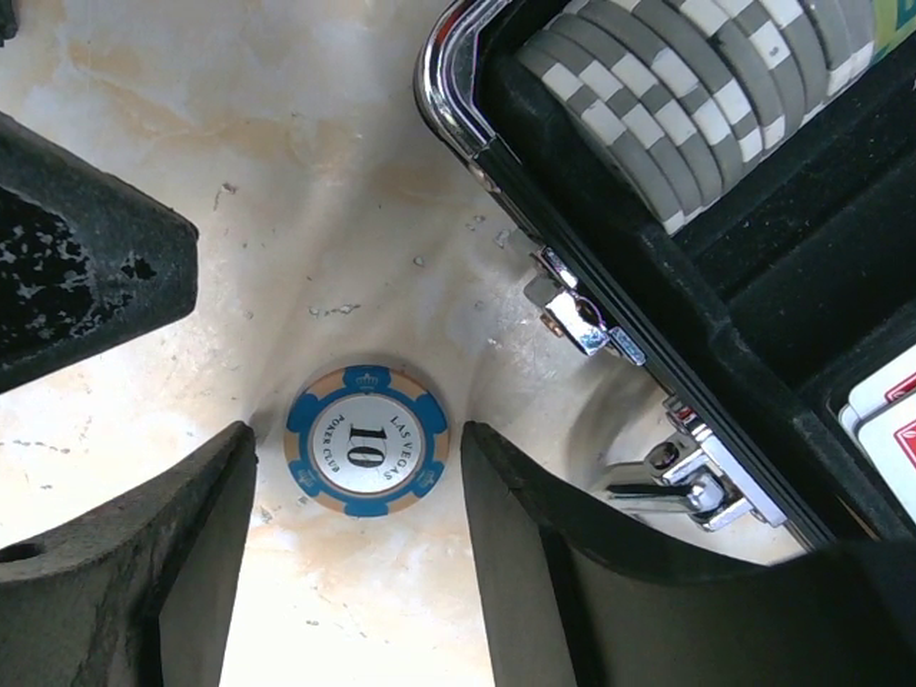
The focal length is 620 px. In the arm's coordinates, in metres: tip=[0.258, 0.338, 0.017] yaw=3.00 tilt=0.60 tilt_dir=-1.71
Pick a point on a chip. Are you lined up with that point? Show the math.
Chip: at (365, 430)
Going straight down, the gripper lands at: (360, 430)
Error right in the image ≈ 0.001 m
Error up in the image ≈ 0.000 m
Image right, in the arm's axes = (cos(yaw), sin(yaw)) = (cos(3.00), sin(3.00)) = (-0.990, 0.141)
Image up, in the arm's axes = (-sin(yaw), cos(yaw)) = (-0.141, -0.990)
Move = error right * image right + error up * image up = 0.001 * (-0.990, 0.141) + 0.000 * (-0.141, -0.990) = (-0.001, 0.000) m
Goal = tip + move = (0.258, 0.338) + (-0.001, 0.000) = (0.257, 0.338) m
Distance to move = sqrt((-0.001)^2 + 0.000^2) = 0.001 m
Lined up (within 0.02 m)? 0.001 < 0.02, so yes
